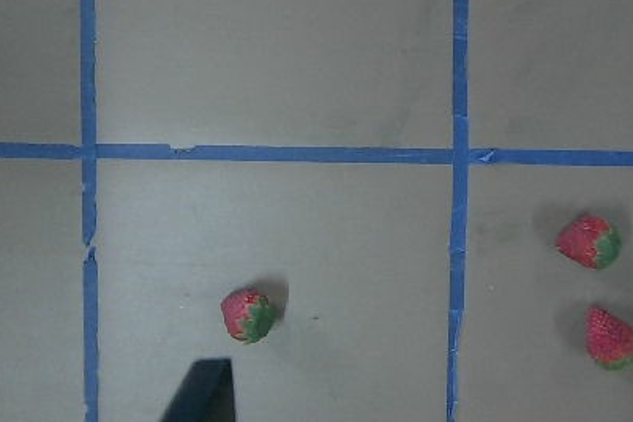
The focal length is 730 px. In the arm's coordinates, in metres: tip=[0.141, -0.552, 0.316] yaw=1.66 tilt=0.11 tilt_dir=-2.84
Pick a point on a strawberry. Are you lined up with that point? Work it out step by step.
Strawberry: pixel (589, 241)
Going straight down, the gripper lands at: (433, 199)
Offset right in the picture: about 0.094 m
Offset up in the picture: about -0.024 m
Picture right, in the arm's axes = (cos(yaw), sin(yaw)) = (cos(1.66), sin(1.66)) = (-0.089, 0.996)
Picture up, in the arm's axes = (-sin(yaw), cos(yaw)) = (-0.996, -0.089)
Move = offset right * picture right + offset up * picture up = 0.094 * (-0.089, 0.996) + (-0.024) * (-0.996, -0.089) = (0.016, 0.096) m
New position = tip + move = (0.141, -0.552) + (0.016, 0.096) = (0.157, -0.456) m
Length of the move = sqrt(0.016^2 + 0.096^2) = 0.097 m
Lined up (within 0.02 m)? 0.097 >= 0.02, so no
